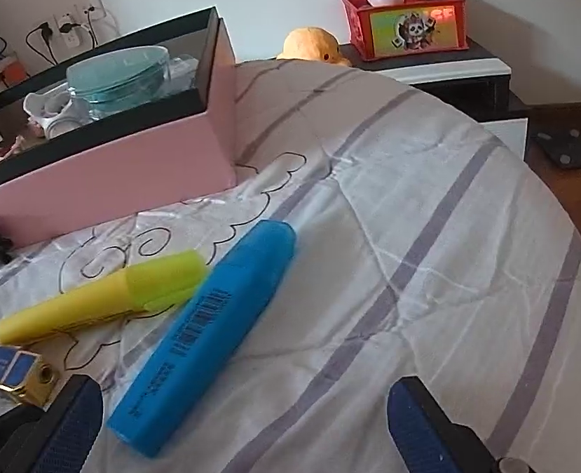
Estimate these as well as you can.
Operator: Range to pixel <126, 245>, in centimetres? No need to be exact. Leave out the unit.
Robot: 21
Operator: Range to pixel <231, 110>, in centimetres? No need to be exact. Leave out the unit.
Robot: 28
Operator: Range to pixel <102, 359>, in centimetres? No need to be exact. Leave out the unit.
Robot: 16
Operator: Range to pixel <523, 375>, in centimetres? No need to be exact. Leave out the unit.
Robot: 12
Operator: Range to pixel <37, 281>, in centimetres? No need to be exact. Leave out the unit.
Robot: 21
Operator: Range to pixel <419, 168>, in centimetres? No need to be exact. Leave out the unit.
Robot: 20
